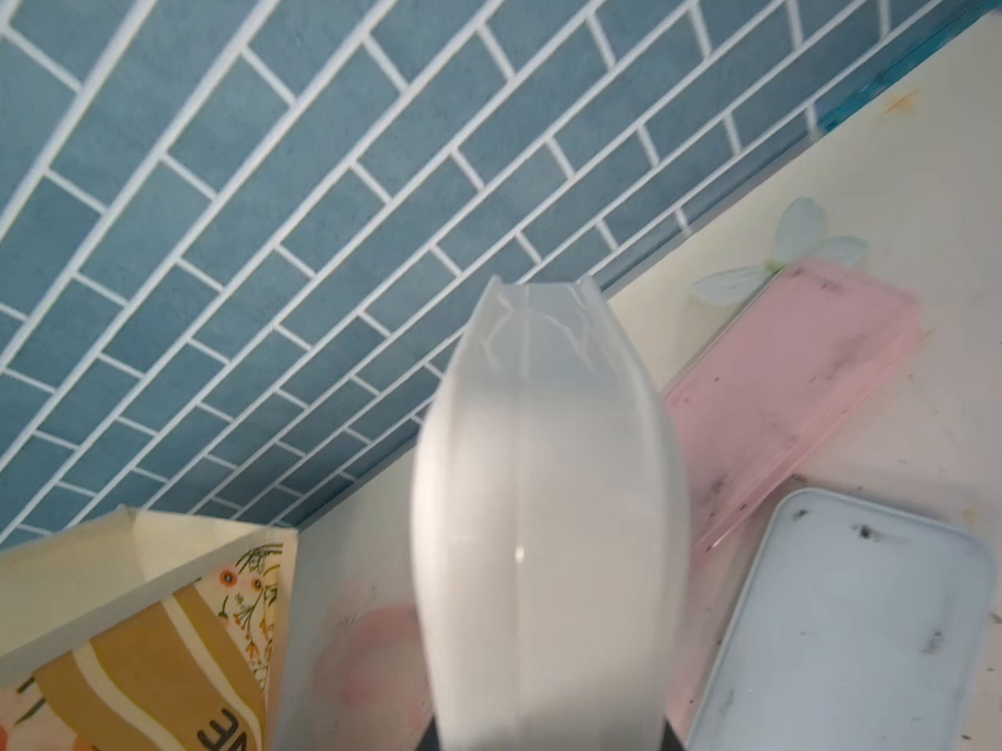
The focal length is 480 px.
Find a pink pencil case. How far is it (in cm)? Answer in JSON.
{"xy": [825, 335], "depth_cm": 27.9}
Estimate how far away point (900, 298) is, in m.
0.265
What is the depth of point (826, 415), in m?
0.264
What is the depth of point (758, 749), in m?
0.212
